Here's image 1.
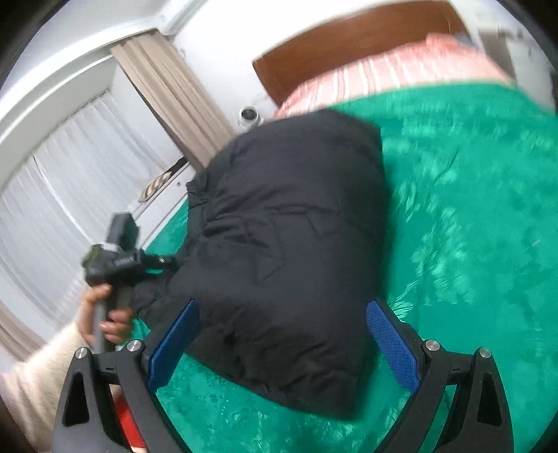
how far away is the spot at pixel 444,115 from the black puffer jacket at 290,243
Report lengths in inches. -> 20.9
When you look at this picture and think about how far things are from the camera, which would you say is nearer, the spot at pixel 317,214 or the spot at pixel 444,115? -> spot at pixel 317,214
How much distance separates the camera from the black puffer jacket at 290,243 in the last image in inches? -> 6.5
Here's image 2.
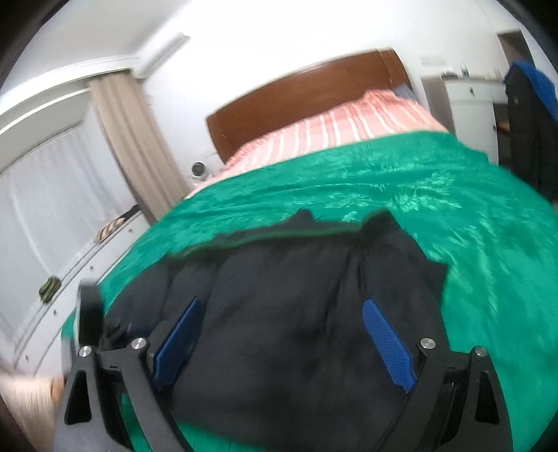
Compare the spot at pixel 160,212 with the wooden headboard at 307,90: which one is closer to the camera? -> wooden headboard at 307,90
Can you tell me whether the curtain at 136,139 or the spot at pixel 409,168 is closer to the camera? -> spot at pixel 409,168
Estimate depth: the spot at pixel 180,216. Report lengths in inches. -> 36.5
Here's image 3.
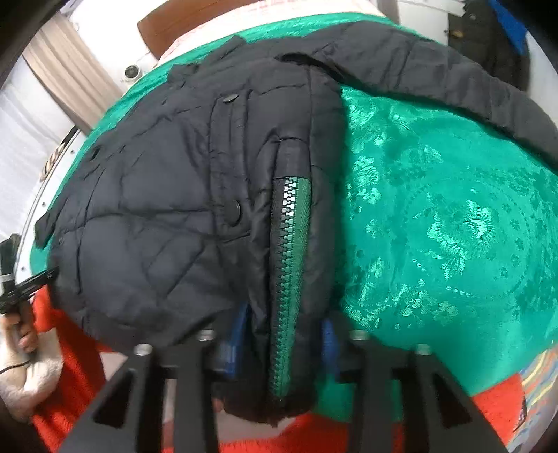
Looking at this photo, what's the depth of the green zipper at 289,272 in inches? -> 3.5
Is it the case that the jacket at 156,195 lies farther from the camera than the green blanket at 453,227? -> Yep
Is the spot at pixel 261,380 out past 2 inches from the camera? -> Yep
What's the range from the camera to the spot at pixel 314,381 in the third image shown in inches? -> 3.5
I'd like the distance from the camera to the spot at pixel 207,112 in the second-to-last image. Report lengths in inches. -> 72.3
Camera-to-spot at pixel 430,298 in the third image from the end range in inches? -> 6.1
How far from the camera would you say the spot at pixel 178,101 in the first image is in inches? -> 66.8
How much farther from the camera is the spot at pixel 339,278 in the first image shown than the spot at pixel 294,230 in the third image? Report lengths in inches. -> 2.2
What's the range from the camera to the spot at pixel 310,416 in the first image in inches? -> 5.4
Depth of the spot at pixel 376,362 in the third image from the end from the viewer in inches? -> 5.7
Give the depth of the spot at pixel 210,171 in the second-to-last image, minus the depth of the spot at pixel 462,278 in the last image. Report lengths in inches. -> 84.1
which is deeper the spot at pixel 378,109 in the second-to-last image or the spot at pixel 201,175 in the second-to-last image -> spot at pixel 201,175 in the second-to-last image
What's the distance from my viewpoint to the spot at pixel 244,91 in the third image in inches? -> 5.4
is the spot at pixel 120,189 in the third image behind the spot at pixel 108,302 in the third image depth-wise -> Yep
